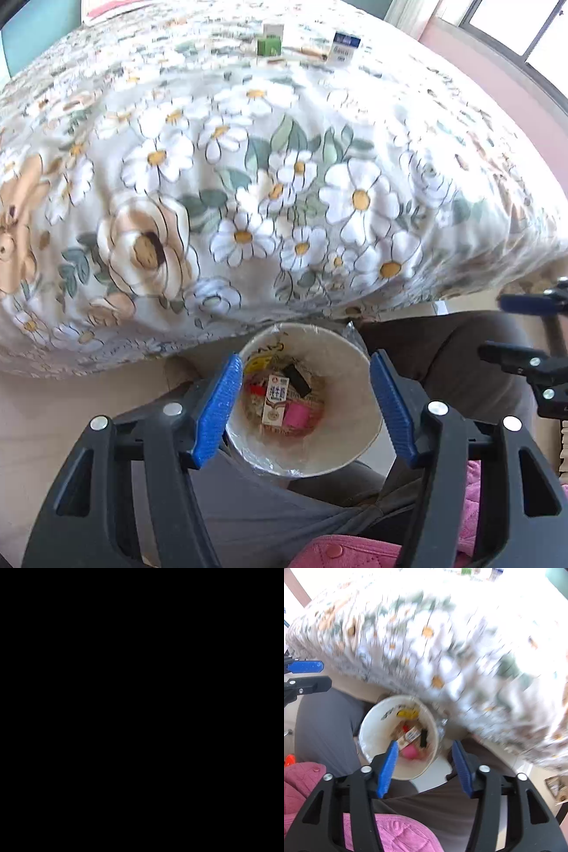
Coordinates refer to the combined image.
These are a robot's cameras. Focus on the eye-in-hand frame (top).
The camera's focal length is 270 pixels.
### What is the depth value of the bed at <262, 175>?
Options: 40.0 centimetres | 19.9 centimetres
19.9 centimetres

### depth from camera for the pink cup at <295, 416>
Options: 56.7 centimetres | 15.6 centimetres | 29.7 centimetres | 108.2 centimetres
56.7 centimetres

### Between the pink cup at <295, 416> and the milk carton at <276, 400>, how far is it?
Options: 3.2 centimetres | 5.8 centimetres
5.8 centimetres

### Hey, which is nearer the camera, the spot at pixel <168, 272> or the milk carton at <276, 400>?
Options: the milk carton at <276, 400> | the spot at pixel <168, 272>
the spot at pixel <168, 272>

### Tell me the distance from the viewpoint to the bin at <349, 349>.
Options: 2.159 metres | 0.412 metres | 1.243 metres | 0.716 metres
0.412 metres

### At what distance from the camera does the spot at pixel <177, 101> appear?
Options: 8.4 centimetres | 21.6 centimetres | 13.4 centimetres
21.6 centimetres

